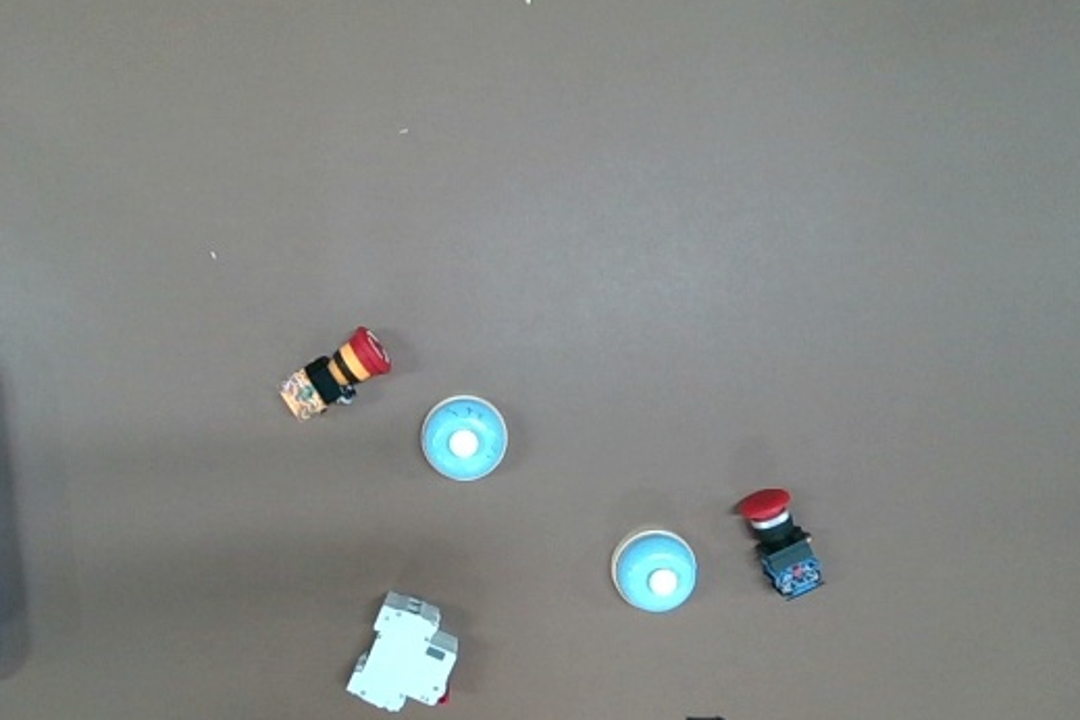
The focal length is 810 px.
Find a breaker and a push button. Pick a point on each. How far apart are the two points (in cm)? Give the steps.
Breaker: at (402, 654), depth ≈ 59.5 cm
Push button: at (781, 544), depth ≈ 60.5 cm
Difference in the image plane ≈ 29.5 cm
Depth difference = 60.5 - 59.5 = 1.0 cm
Total distance = √(difference in the image plane² + depth difference²) = √(29.5² + 1.0²) = 29.5 cm
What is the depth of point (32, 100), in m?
0.576
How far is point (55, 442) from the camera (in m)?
0.607
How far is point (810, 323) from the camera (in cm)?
60.2
